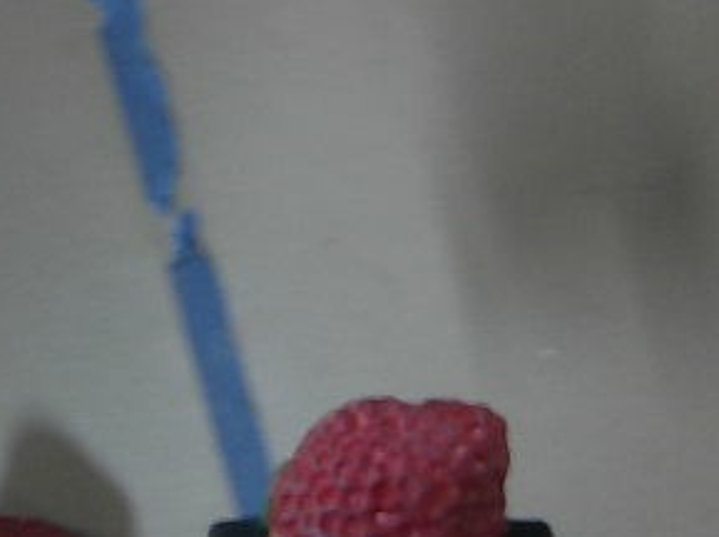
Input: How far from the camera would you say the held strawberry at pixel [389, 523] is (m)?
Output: It's 0.14 m away.
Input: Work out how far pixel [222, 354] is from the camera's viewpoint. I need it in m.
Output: 0.22 m, roughly.
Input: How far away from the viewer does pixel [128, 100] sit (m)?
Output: Estimated at 0.21 m.
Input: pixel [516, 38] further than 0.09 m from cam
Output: Yep
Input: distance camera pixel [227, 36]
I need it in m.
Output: It's about 0.21 m away.
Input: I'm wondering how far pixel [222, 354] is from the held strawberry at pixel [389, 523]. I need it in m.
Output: They're about 0.09 m apart.
